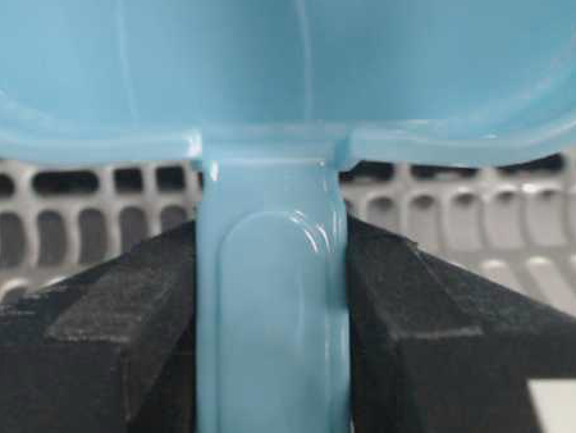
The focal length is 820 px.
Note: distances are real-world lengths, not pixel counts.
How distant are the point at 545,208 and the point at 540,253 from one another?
0.050 ft

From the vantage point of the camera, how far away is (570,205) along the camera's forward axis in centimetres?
26.5

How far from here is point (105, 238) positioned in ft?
0.838

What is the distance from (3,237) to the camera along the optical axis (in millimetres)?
255

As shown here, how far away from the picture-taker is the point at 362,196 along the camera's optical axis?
0.845 ft

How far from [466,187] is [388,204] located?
1.00 inches

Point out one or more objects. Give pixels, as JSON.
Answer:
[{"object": "scoop", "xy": [305, 9]}]

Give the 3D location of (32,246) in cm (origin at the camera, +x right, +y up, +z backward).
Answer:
(-8.0, -0.9, -25.6)

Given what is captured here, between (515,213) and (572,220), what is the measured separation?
19mm

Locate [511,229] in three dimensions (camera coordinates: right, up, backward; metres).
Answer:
(0.072, -0.004, -0.264)

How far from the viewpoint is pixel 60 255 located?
0.842ft

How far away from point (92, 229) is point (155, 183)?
2.5cm

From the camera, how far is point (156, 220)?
0.255 metres

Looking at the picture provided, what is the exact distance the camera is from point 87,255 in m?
0.256

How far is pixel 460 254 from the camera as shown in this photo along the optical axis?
0.859 feet
